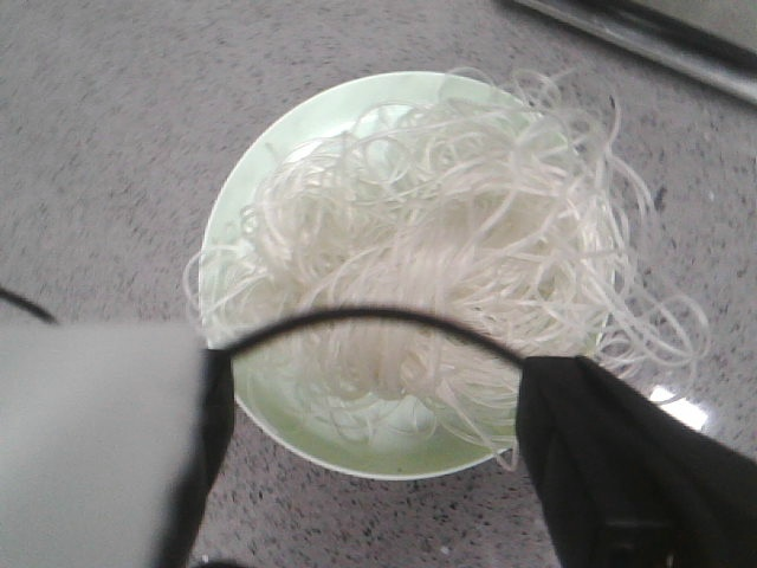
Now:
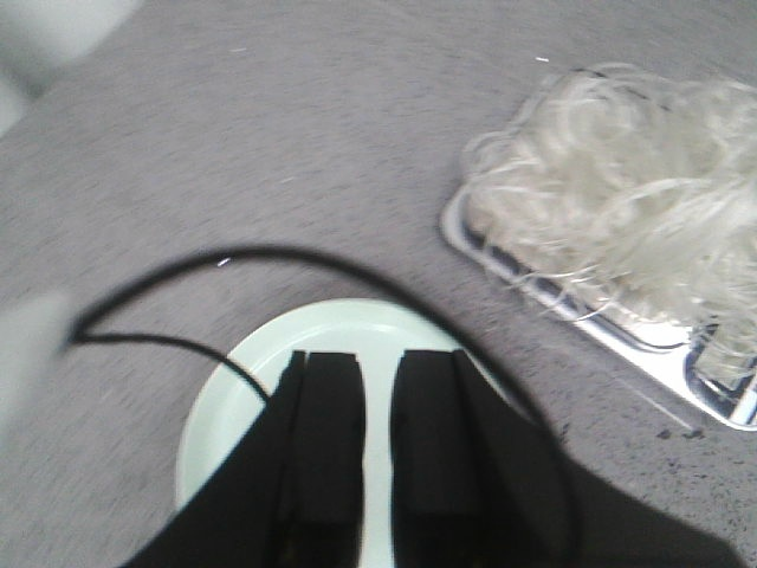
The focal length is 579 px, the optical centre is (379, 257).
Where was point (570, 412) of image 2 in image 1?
[666, 174]
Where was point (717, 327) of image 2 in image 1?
out of view
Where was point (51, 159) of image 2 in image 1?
out of view
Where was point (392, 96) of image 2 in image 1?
out of view
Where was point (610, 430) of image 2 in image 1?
[719, 188]
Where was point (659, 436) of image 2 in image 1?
out of view
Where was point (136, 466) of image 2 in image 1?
[161, 292]
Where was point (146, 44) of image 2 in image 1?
out of view
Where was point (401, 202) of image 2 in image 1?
out of view
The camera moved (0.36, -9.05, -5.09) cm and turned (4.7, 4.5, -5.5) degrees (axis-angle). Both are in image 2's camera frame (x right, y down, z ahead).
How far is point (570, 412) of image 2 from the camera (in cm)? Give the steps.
Same point in image 1: (666, 174)
Lens distortion: small
Corrected for the turn = (666, 174) rotated by (-4.7, -4.5, 5.5) degrees = (614, 249)
Disparity in y = 249 - 412 = -163 px
Pixels from centre = 249 - 257 = -8 px
Depth = (focal length · move down - pixels from centre · move ahead) / disparity = (579 · (-9.05) - (-8) · (-5.09)) / (-163) = (-5239.95 - 40.72) / (-163) = -5280.67 / (-163) = 32.4 cm
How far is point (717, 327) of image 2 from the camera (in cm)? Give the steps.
Same point in image 1: out of view, so can't triangulate
Estimated depth ≈ 29.0 cm
